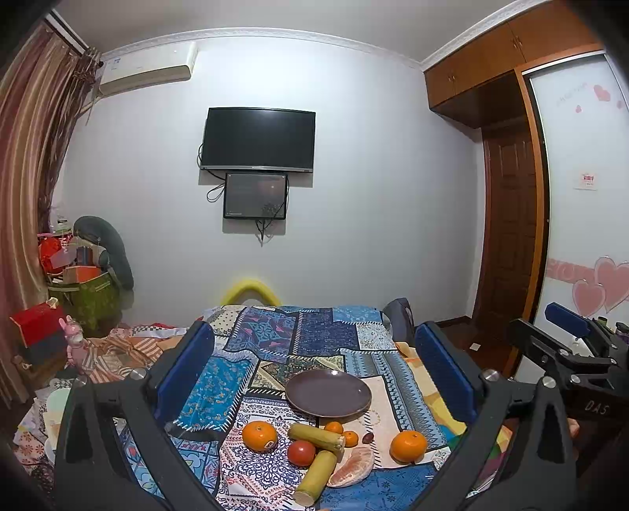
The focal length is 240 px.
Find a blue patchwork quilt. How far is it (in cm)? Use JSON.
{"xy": [315, 338], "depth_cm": 77.6}
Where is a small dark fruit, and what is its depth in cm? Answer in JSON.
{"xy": [368, 437], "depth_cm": 34.6}
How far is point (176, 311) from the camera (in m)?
1.473
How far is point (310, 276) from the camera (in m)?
1.669
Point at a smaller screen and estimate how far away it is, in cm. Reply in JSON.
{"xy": [256, 195], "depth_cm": 143.6}
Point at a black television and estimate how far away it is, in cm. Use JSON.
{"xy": [258, 140], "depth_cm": 139.4}
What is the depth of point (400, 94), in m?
1.640
